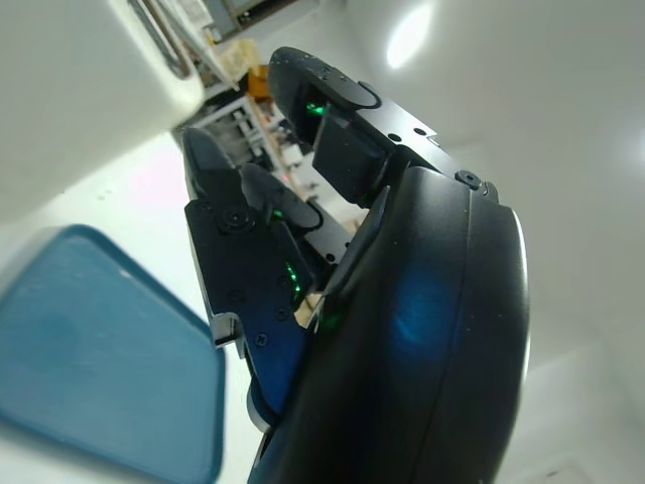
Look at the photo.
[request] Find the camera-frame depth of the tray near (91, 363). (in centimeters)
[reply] 23.2 centimeters.
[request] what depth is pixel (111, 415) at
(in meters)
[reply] 0.227 meters.
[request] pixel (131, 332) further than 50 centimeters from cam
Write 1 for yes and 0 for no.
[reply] 0
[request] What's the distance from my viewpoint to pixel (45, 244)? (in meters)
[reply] 0.242 meters.
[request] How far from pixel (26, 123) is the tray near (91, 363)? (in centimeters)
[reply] 17.6 centimeters.
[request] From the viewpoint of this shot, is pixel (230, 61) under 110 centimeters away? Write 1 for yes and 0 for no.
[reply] 0
